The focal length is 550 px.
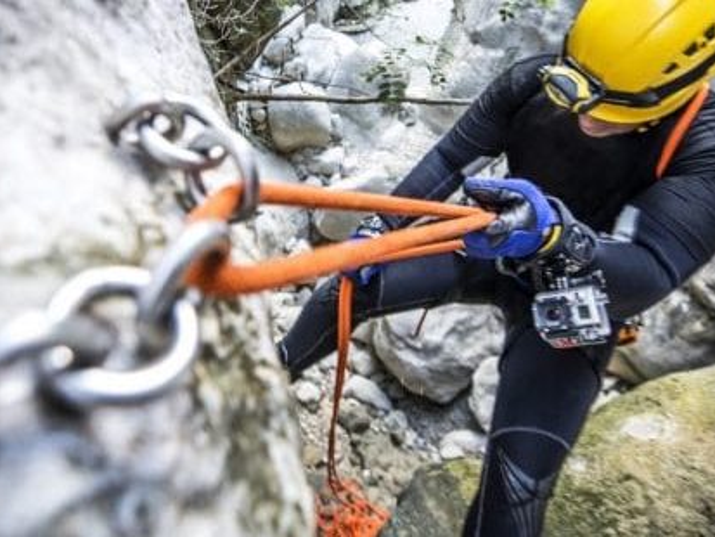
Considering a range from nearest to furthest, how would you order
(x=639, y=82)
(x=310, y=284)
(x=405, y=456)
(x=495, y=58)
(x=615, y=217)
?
(x=639, y=82) → (x=615, y=217) → (x=405, y=456) → (x=310, y=284) → (x=495, y=58)

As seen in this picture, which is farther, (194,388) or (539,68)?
(539,68)

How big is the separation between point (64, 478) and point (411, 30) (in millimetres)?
5337

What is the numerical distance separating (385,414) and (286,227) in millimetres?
1343

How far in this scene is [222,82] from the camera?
360 centimetres

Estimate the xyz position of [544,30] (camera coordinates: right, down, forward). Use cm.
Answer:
(136, -175, 422)

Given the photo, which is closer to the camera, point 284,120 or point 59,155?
point 59,155

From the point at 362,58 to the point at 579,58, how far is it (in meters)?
2.73

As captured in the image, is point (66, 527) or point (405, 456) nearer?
point (66, 527)

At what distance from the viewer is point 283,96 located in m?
3.64

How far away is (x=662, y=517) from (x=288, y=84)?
3384 mm

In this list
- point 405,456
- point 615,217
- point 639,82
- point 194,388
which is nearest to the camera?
point 194,388

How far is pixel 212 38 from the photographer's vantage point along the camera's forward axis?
12.0 feet

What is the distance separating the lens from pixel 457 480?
2284 millimetres

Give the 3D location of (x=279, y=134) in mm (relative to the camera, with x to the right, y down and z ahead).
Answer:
(-549, -936, 3831)

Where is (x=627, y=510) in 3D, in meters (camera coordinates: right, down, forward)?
(0.96, 0.86, 2.08)

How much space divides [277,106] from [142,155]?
3.31 meters

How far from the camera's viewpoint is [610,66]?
5.71 ft

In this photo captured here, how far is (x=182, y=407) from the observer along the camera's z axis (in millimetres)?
483

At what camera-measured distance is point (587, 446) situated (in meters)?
2.33

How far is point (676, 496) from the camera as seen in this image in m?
2.08

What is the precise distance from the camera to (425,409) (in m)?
2.95

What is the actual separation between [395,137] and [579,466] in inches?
110
